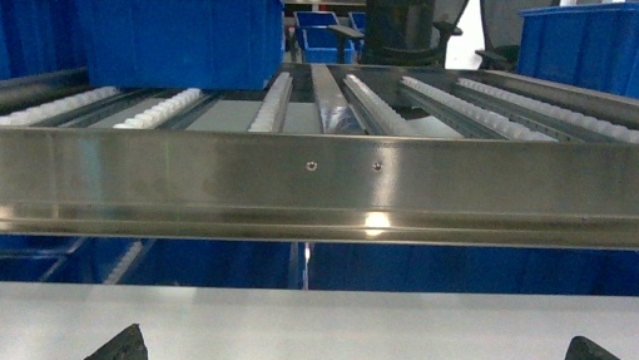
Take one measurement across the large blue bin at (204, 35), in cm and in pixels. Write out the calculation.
Real span ≈ 34.7 cm
Edges: (85, 32), (282, 38)
Span in pixels = √((282 - 85)² + (38 - 32)²) = 197 px
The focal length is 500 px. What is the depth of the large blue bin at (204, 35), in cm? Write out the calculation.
Depth = focal length · real span / span in pixels = 500 · 34.7 / 197 = 88.1 cm
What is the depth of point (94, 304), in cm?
49.7
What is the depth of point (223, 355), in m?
0.443
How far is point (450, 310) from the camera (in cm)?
51.3
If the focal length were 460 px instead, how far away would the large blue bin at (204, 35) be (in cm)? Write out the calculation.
Depth = focal length · real span / span in pixels = 460 · 34.7 / 197 = 81.0 cm
